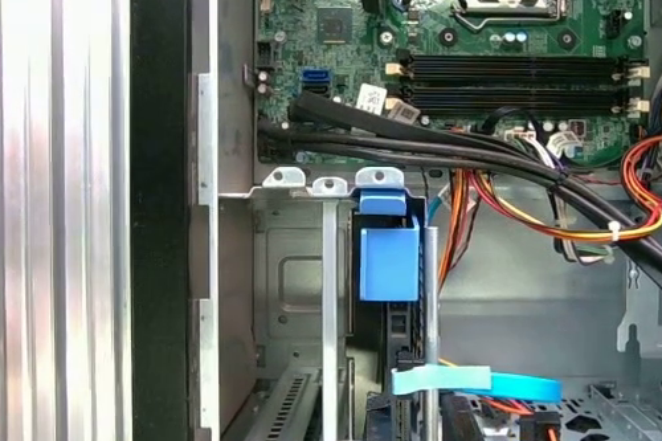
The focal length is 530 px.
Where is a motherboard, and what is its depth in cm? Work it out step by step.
Pixel: (430, 5)
Endpoints: (258, 17), (644, 26)
Apparent span = √((644 − 258)² + (26 − 17)²) = 386 px
True span ≈ 24.4 cm
Depth = focal length × true span ÷ apparent span = 530 × 24.4 ÷ 386 = 33.5 cm
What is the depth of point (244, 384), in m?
0.291
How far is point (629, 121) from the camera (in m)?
0.331
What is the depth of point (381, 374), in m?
0.194
